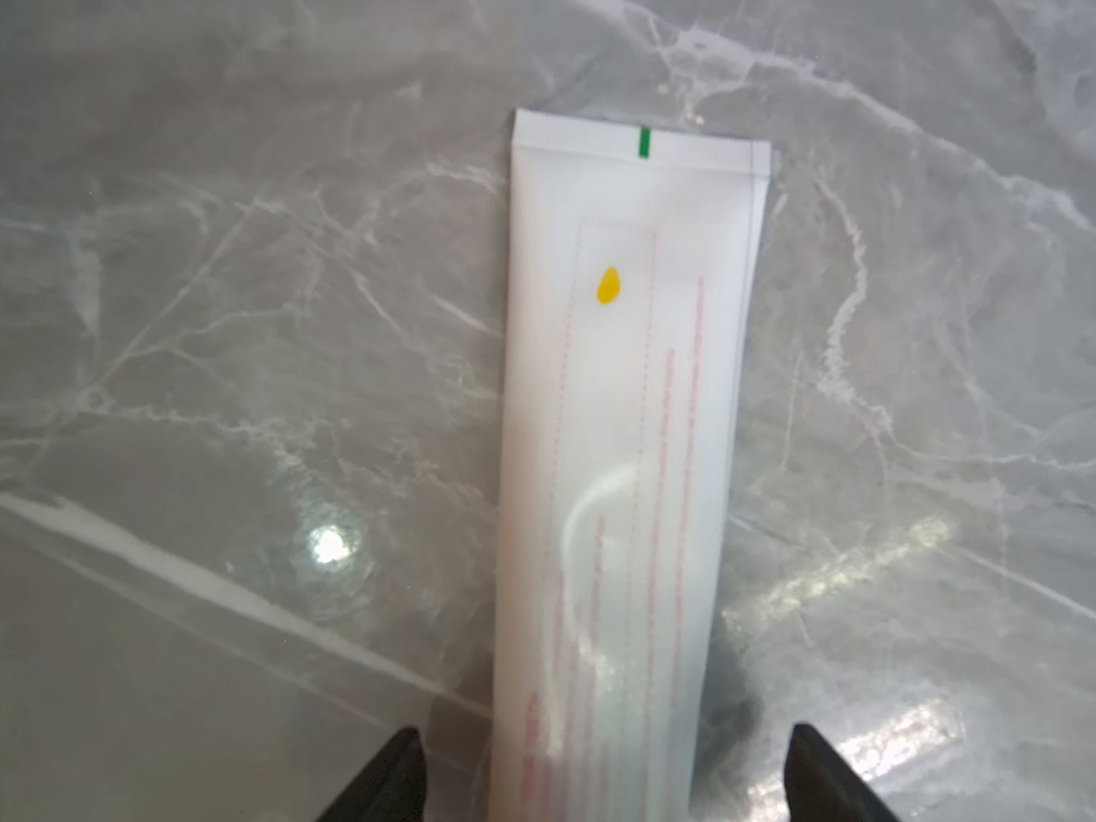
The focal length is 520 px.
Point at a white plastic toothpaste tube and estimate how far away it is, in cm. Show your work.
Position in the image: (637, 209)
Edges: (499, 521), (720, 549)
Span in the image = √((720 - 499)² + (549 - 521)²) = 223 px
True span ≈ 4.2 cm
Depth = focal length · true span / span in the image = 520 · 4.2 / 223 = 9.8 cm
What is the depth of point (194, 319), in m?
0.098
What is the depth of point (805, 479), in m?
0.106
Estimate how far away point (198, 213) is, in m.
0.098
